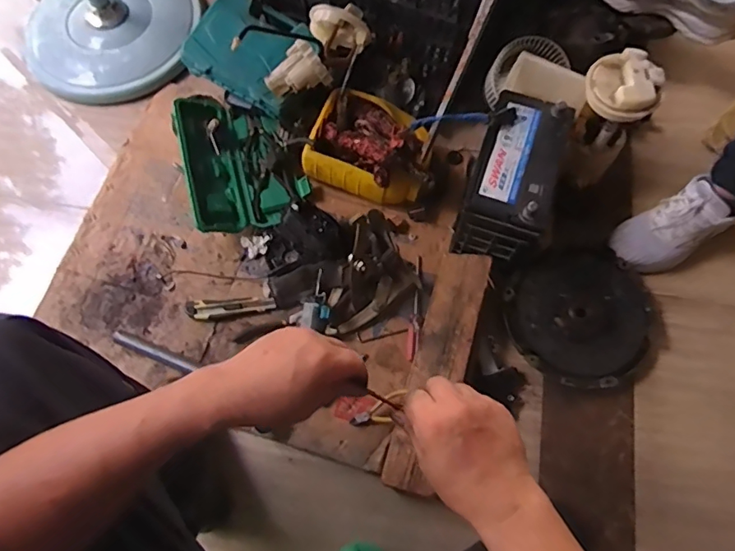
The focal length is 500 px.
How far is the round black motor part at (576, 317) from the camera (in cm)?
87.2
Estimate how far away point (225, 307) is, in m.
0.880
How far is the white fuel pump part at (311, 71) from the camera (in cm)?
91.9
